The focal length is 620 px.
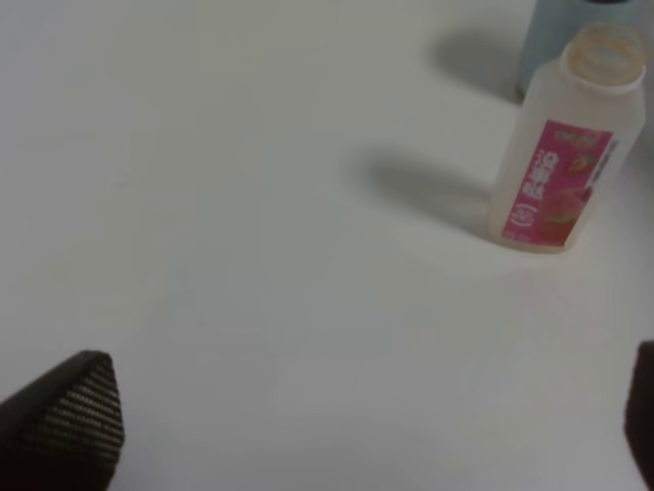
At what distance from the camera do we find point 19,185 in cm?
41.1

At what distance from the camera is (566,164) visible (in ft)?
1.10

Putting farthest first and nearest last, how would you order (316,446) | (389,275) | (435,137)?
(435,137), (389,275), (316,446)

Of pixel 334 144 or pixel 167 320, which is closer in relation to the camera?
pixel 167 320

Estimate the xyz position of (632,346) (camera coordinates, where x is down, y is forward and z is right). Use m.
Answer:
(0.055, 0.356, 0.170)

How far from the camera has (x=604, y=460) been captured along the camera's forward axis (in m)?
0.31

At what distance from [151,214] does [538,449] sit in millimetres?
266

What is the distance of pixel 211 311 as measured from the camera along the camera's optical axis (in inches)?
14.03

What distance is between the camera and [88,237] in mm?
386

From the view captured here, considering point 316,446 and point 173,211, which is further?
point 173,211

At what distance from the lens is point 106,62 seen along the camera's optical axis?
1.646ft

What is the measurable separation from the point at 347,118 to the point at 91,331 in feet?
0.80

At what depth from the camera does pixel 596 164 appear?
33.1cm

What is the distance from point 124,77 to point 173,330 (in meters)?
0.24

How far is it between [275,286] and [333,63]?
0.23 metres

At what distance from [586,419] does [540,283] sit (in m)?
0.09

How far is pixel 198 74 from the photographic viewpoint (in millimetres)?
499

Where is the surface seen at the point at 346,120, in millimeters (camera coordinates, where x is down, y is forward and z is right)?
(-98, 471, 11)

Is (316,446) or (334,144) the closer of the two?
(316,446)

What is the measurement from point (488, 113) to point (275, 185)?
0.18 metres

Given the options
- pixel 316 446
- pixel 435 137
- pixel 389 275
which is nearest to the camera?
pixel 316 446

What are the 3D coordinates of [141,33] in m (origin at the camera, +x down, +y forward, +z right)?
(-0.183, 0.531, -0.162)

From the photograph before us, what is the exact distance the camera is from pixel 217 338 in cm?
34.5
